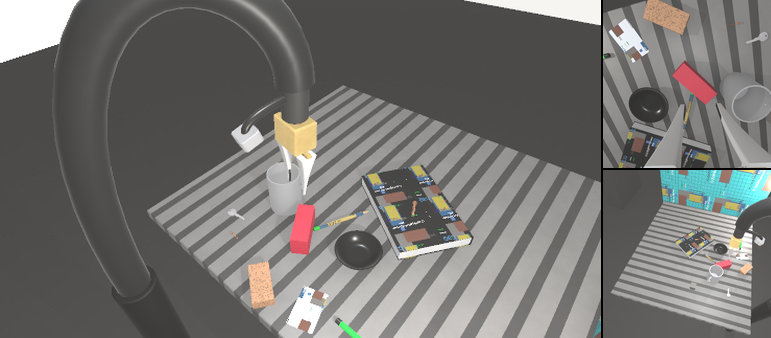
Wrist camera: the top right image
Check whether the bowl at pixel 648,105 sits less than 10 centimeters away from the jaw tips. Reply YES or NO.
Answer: NO
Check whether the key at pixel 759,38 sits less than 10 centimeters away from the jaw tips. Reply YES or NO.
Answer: NO
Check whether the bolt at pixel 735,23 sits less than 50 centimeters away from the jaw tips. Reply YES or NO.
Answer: YES
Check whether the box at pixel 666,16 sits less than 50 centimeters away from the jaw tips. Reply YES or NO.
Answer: YES
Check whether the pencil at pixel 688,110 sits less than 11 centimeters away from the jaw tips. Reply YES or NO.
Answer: NO
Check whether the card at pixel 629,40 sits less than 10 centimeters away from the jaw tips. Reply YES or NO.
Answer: NO
